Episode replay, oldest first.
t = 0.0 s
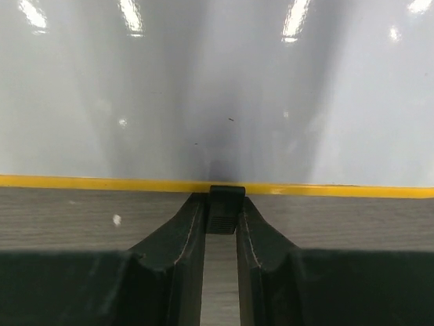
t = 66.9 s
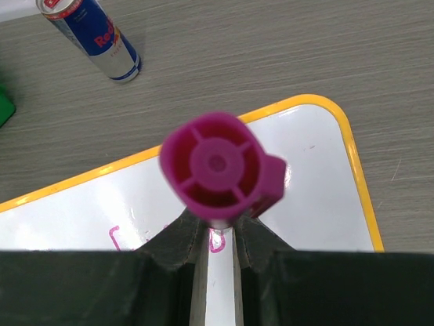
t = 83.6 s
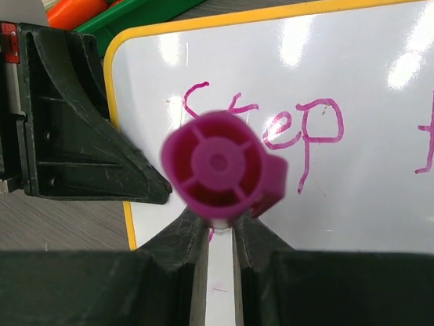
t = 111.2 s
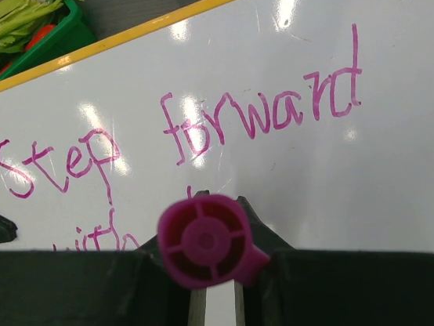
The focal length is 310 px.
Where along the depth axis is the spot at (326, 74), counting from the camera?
Its depth is about 6.8 in.
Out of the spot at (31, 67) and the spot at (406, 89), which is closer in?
The spot at (406, 89) is the nearer one.
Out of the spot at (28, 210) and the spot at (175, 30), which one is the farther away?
That's the spot at (28, 210).
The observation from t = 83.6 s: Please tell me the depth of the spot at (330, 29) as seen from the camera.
Looks like 5.9 in.
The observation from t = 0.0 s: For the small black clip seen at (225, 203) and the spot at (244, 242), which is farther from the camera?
Farther: the small black clip seen at (225, 203)
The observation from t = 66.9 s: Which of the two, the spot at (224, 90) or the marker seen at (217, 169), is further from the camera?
I think the spot at (224, 90).
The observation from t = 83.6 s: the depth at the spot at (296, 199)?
That's 7.0 in.
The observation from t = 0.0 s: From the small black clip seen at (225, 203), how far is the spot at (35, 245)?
Just about 3.9 in.
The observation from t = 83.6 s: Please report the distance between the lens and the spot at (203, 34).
The depth is 6.9 in.
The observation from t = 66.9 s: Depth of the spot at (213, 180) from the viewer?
The depth is 2.7 in.
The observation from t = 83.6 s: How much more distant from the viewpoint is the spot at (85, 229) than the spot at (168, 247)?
11.2 in more distance.
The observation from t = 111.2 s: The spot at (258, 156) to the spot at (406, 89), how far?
Estimated: 3.6 in.
